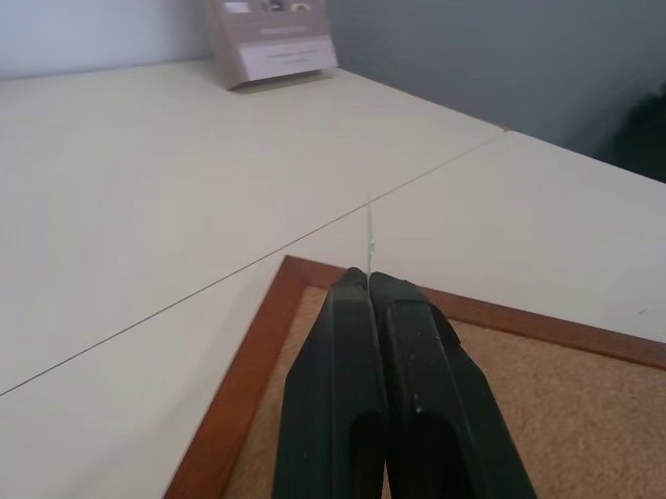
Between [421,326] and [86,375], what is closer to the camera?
[421,326]

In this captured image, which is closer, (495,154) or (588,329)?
(588,329)

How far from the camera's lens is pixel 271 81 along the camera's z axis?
548mm

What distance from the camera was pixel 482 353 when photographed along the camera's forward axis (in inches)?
7.71

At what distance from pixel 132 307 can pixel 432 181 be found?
0.258m

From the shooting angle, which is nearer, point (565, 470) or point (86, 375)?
point (565, 470)

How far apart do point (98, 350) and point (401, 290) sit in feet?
0.542

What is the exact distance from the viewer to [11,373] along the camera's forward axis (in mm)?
172

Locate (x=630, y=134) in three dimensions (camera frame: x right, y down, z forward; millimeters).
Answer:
(612, -247, 839)

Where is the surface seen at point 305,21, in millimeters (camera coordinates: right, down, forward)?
(-38, -310, 541)

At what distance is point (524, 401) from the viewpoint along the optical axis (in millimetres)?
177

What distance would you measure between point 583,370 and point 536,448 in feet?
0.184

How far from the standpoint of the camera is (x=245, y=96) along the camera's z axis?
1.612ft

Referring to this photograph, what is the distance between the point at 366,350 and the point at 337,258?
0.646ft

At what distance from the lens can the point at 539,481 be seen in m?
0.150

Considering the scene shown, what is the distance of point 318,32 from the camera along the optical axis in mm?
561

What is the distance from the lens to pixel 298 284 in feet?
0.713
